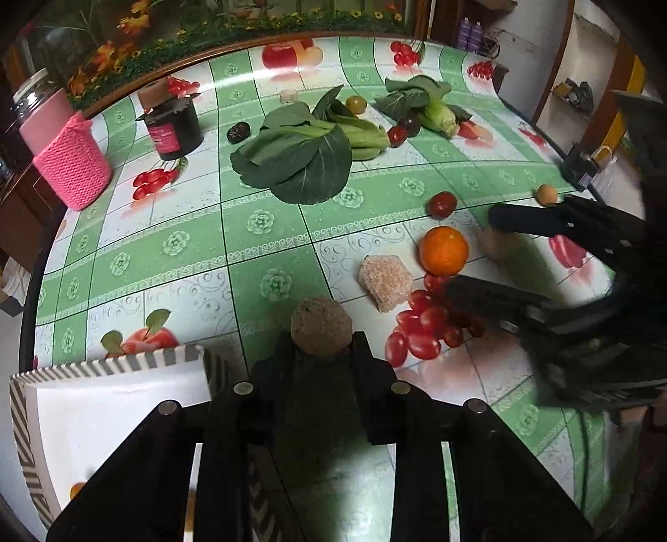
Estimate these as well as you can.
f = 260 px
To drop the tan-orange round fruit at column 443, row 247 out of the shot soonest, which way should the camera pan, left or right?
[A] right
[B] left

B

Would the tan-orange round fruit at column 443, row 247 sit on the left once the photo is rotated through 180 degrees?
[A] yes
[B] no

A

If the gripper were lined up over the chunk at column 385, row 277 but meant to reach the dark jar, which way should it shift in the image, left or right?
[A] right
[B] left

B

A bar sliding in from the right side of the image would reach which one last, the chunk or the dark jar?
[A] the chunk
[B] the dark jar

B

